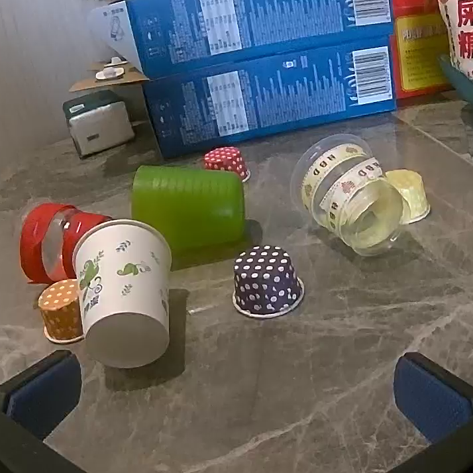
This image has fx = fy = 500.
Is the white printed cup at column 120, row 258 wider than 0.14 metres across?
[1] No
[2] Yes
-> 1
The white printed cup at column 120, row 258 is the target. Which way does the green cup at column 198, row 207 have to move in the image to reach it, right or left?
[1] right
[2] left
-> 2
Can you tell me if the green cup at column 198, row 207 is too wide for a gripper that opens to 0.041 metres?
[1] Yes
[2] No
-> 1
